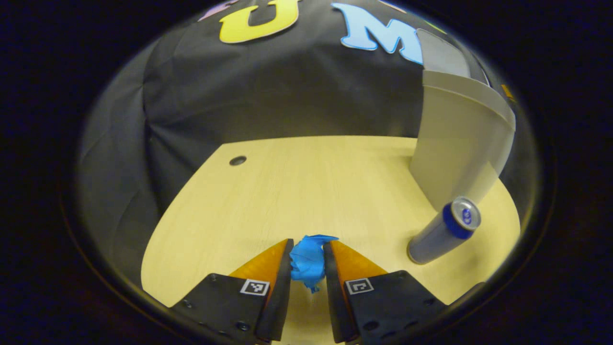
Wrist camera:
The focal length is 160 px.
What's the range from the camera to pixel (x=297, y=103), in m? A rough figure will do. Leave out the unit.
0.45
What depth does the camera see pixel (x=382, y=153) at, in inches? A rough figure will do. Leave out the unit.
16
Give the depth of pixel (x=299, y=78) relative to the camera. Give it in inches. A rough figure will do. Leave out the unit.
15
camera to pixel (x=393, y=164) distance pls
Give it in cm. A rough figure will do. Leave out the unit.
37
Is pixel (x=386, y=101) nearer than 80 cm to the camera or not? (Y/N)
Y.
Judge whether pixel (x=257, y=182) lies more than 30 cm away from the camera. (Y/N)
Y.
